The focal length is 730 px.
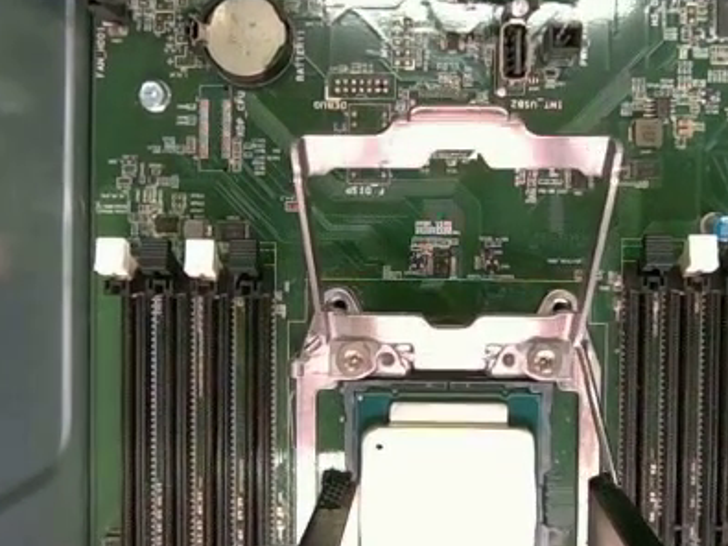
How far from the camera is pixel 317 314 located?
18.4cm

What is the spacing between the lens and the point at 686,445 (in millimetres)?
176

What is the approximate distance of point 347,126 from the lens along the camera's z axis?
0.185 metres

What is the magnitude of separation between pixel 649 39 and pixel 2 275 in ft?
0.524

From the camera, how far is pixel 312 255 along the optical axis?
0.607ft

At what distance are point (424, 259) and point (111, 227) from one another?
80 mm

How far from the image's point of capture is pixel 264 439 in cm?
18.8

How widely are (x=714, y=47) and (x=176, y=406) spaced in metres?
0.163

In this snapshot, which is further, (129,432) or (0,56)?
(129,432)

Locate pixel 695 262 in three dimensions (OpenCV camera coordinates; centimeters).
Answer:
(7.6, -0.2, 16.0)

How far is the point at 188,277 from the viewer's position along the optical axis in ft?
0.600

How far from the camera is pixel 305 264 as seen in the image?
18.7cm

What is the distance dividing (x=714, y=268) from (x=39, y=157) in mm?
156

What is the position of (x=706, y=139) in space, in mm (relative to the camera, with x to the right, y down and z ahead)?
(87, -34, 177)

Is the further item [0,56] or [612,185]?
[612,185]

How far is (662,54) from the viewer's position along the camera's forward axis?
0.580ft

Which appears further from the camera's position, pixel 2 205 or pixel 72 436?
pixel 72 436

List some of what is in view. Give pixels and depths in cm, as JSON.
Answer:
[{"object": "dark square socket", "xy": [559, 497], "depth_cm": 18.2}, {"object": "cpu", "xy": [450, 515], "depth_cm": 17.8}]
